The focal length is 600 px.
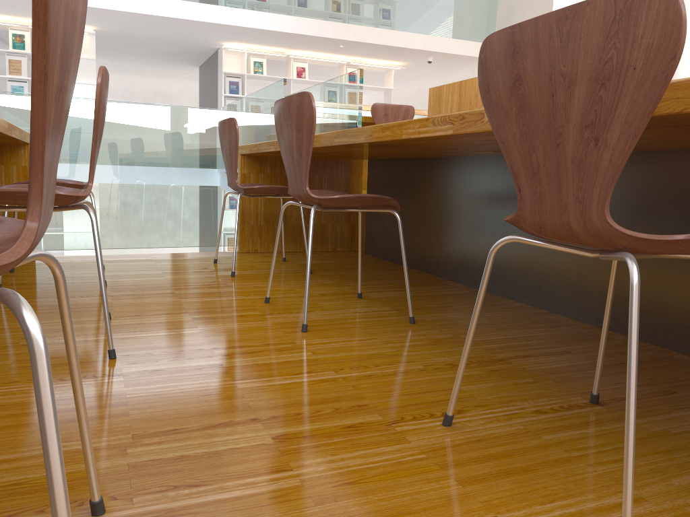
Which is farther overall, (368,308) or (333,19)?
(333,19)

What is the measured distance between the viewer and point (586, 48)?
0.78m

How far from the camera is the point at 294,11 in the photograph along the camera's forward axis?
8091 mm

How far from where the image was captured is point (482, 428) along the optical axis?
1.11 meters

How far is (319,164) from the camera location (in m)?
3.53

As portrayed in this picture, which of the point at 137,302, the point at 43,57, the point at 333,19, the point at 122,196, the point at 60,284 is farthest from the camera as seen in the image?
the point at 333,19

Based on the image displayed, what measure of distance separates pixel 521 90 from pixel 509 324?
1.14 meters

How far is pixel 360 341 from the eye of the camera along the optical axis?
65.5 inches

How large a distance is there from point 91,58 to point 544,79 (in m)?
8.57

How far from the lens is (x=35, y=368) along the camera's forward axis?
407mm

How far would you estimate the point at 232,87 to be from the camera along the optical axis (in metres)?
9.03

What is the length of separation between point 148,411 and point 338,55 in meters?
8.98

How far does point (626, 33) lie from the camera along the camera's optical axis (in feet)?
2.39

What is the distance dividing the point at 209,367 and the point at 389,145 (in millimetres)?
906

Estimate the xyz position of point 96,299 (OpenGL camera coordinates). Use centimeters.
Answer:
(-87, -14, -209)

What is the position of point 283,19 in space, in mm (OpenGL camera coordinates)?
(-819, 3180, -7933)

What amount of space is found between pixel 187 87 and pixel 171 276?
1104 centimetres

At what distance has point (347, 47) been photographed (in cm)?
879

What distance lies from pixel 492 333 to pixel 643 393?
0.53m

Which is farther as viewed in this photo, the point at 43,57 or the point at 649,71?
the point at 649,71

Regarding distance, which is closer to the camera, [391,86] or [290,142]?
[290,142]

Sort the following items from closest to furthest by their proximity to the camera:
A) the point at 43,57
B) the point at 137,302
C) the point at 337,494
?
the point at 43,57 → the point at 337,494 → the point at 137,302

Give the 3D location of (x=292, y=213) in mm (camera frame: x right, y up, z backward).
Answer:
(-310, 267, -3503)
